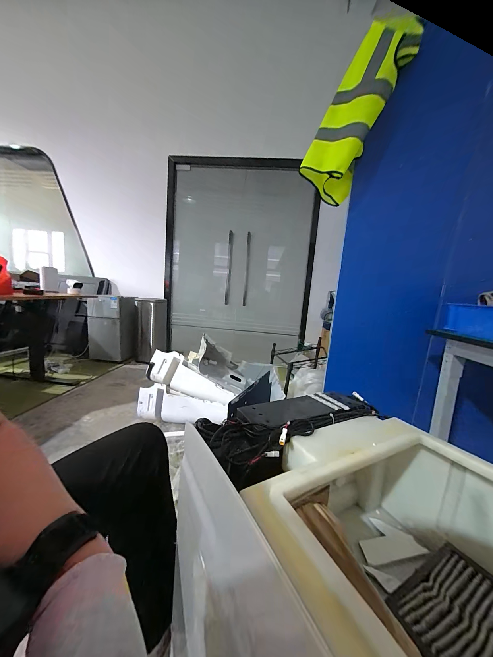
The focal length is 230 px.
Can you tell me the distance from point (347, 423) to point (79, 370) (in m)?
2.384

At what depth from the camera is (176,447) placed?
39.46 inches

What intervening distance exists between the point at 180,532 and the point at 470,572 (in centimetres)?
46.0

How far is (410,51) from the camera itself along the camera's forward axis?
0.732 m

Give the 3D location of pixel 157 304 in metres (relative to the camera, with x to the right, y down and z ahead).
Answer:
(-0.991, -0.244, 2.529)

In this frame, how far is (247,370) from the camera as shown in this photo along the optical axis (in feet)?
4.894

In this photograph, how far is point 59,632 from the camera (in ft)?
0.494

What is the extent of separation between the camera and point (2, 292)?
1310mm

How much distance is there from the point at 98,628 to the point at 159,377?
1156mm

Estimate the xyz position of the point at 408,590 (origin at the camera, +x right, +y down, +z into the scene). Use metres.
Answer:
(0.225, 0.366, 0.320)

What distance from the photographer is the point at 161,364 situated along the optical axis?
1.239 metres

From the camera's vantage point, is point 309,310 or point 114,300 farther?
point 309,310

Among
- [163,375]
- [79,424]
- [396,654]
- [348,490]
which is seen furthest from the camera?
[79,424]

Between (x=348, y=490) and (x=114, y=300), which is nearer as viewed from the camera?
(x=348, y=490)

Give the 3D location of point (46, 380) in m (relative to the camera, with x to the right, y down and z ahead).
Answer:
(-1.563, 0.415, 1.781)

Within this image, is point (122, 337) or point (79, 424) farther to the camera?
point (122, 337)

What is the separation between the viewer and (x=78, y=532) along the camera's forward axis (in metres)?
0.207

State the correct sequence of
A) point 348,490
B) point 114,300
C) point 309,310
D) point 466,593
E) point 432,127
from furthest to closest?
point 309,310 > point 114,300 > point 432,127 > point 348,490 > point 466,593

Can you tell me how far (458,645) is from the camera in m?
0.270

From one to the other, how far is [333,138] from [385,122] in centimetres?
16.3

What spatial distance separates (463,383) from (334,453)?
74.3cm

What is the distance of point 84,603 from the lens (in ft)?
0.527

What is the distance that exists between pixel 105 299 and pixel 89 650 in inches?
97.55
